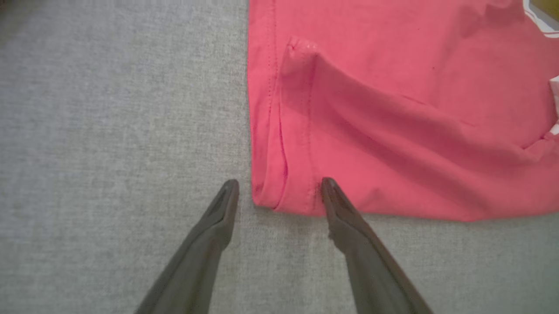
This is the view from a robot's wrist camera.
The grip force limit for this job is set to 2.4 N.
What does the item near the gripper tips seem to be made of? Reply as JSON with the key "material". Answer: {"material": "fabric"}
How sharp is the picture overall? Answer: Somewhat soft and grainy
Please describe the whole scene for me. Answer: A pinkish-red piece of cloth lies partly folded on a plain grey surface, with a little white showing at the right edge. Two dark gripper fingers reach in from the bottom, and one tip is at the lower edge of the cloth.
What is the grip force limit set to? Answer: 2.4 N
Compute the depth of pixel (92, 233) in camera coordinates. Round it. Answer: 9 cm.
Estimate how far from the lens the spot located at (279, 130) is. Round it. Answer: 11 cm.
